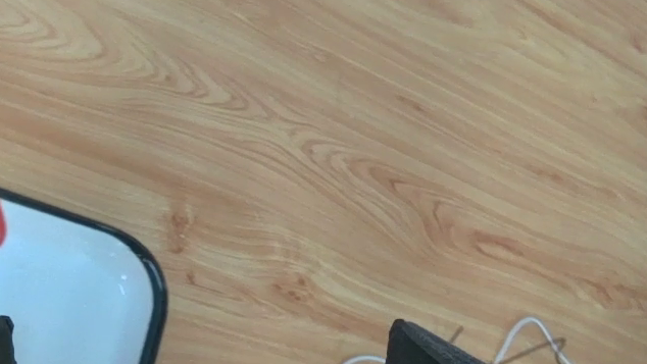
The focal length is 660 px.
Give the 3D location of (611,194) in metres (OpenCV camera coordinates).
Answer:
(0.245, 0.013, 0.628)

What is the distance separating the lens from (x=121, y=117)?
0.404m

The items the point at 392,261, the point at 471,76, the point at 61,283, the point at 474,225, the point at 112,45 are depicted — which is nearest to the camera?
the point at 61,283

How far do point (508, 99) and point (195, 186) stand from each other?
294 millimetres

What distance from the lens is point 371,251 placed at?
0.478m

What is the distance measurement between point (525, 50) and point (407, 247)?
224 millimetres

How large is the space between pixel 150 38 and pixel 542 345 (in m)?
0.375

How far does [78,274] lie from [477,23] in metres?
0.394

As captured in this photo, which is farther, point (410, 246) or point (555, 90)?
point (555, 90)

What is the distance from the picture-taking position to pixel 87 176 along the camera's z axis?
38.2 cm

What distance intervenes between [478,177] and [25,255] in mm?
351

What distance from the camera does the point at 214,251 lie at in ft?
1.359

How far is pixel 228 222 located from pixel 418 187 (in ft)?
0.527

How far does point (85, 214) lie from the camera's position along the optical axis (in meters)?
0.376

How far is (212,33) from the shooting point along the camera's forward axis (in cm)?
45.5

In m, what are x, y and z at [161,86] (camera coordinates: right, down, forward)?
(-0.105, -0.062, 0.424)

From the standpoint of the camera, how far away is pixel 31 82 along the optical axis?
1.243ft

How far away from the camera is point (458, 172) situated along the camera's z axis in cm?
54.0

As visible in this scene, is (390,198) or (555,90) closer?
(390,198)

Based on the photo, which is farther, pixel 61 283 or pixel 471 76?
pixel 471 76

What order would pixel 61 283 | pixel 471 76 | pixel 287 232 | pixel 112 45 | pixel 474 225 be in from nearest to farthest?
pixel 61 283, pixel 112 45, pixel 287 232, pixel 474 225, pixel 471 76

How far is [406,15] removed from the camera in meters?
0.552

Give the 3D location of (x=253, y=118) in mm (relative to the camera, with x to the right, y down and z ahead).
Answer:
(-49, -42, 455)
